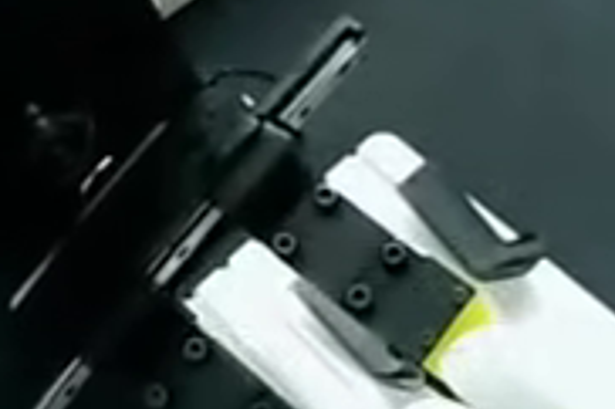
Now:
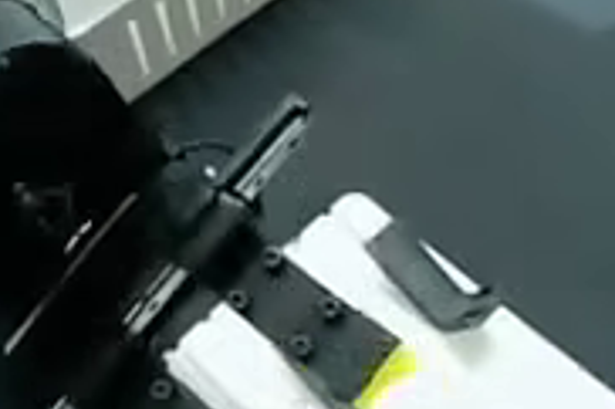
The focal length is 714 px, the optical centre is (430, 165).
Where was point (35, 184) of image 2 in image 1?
[52, 107]
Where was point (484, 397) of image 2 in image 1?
[530, 353]
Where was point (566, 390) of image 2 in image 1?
[611, 348]
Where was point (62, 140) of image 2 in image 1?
[88, 52]
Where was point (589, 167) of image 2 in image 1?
out of view
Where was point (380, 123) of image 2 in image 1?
[408, 61]
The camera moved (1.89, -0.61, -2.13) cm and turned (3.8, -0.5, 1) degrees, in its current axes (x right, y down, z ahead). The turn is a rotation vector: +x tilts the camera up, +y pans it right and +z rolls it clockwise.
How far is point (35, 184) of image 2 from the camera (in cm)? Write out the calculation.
Match in image 1: (52, 107)
Lens distortion: too large to triangulate
Estimated depth ≈ 14.3 cm
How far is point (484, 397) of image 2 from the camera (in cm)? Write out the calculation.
Match in image 1: (530, 353)
Lens distortion: too large to triangulate
Estimated depth ≈ 30.0 cm
